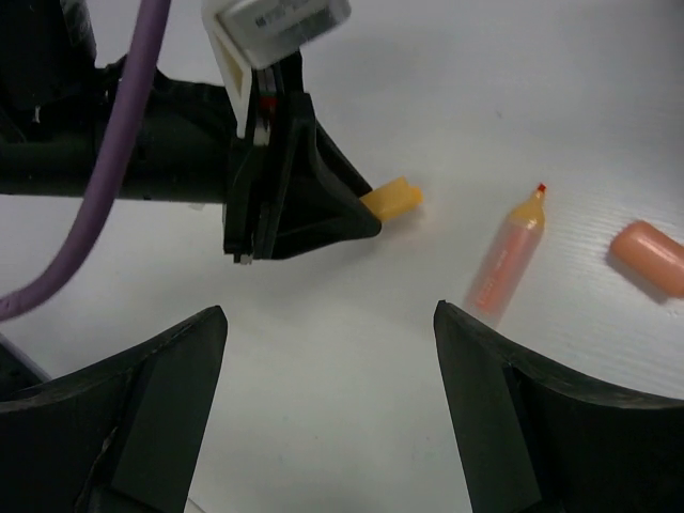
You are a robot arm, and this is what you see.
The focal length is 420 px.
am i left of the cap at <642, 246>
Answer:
yep
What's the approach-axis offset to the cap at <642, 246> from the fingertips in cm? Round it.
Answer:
approximately 6 centimeters
